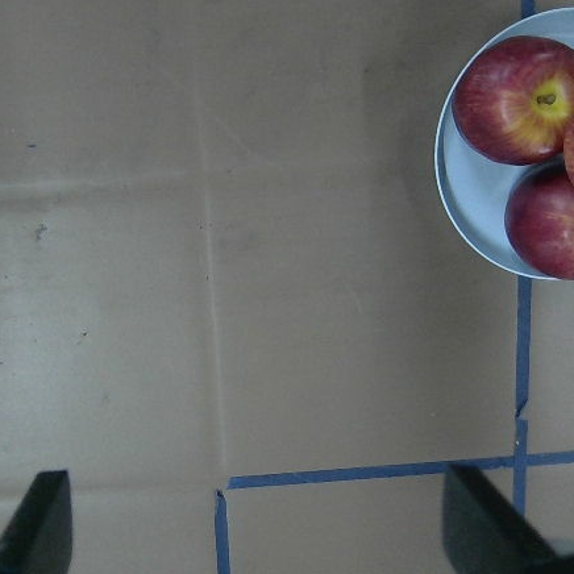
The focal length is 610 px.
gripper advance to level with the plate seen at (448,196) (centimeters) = 27.4
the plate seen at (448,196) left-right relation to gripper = right
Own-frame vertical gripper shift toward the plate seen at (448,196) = up
